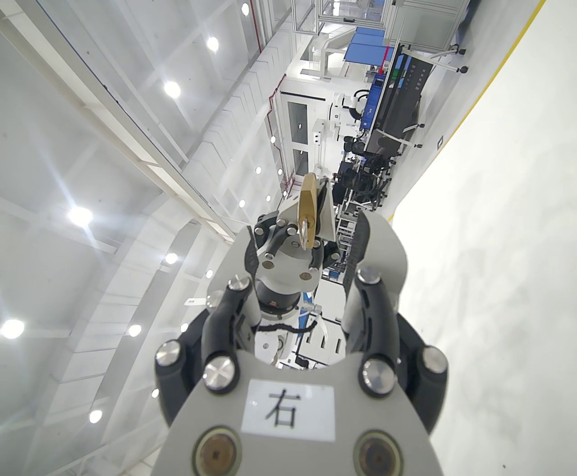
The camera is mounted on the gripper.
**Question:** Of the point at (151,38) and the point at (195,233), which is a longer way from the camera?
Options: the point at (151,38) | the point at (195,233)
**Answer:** the point at (195,233)

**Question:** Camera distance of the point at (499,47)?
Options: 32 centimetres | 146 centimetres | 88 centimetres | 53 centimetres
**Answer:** 146 centimetres

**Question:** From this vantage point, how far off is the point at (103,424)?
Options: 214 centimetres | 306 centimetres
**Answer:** 306 centimetres

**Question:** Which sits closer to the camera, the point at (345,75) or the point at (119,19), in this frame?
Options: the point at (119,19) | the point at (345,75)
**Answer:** the point at (119,19)

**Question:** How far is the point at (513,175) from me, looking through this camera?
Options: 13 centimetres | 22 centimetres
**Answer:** 22 centimetres

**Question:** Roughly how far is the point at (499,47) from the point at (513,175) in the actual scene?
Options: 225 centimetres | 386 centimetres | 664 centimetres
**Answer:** 225 centimetres

